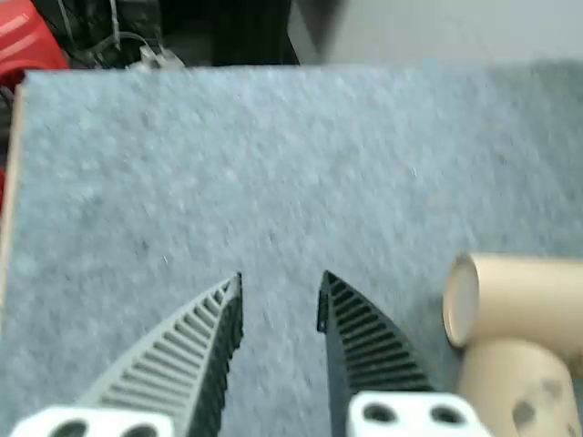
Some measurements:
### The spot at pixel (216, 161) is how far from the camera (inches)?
About 11.9 in.

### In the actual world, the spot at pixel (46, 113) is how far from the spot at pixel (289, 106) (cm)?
About 17.8 cm.

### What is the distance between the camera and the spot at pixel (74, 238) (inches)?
About 10.4 in.

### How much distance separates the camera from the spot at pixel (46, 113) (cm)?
About 29.3 cm.

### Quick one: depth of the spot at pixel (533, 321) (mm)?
About 213 mm.

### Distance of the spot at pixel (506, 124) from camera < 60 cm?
Yes.

